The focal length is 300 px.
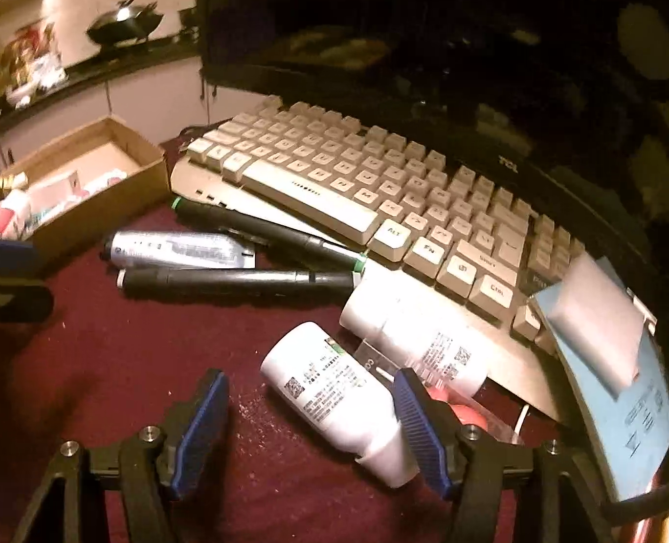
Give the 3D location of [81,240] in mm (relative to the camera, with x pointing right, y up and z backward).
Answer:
(-188, 28, -167)

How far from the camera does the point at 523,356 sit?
15.6 cm

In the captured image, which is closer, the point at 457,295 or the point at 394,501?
the point at 394,501

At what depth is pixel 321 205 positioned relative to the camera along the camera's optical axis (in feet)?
0.622

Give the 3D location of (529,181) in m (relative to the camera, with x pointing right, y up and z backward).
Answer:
(0.157, 0.075, -0.198)

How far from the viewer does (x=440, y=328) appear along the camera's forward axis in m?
0.135

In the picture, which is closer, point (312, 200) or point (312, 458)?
point (312, 458)

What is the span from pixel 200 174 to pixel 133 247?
10.0cm

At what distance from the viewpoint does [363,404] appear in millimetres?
104

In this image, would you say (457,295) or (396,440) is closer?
(396,440)

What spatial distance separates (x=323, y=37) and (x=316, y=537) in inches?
13.35

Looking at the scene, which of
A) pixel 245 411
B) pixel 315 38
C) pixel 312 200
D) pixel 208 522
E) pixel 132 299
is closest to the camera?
pixel 208 522

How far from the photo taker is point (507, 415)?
5.48 inches

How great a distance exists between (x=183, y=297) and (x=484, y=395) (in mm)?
182

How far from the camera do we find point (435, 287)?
178 millimetres

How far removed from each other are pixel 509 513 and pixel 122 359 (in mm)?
222

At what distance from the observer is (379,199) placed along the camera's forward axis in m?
0.200

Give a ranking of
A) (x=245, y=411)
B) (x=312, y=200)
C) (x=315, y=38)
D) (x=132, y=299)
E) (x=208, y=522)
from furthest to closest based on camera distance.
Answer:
(x=315, y=38)
(x=312, y=200)
(x=132, y=299)
(x=245, y=411)
(x=208, y=522)

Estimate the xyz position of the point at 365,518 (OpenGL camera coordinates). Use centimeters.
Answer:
(1.6, -10.5, -9.7)

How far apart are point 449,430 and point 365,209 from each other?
0.143m

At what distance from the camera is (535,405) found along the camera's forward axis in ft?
0.458

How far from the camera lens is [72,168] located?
23.6 cm

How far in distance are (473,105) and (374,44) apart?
9.2 centimetres
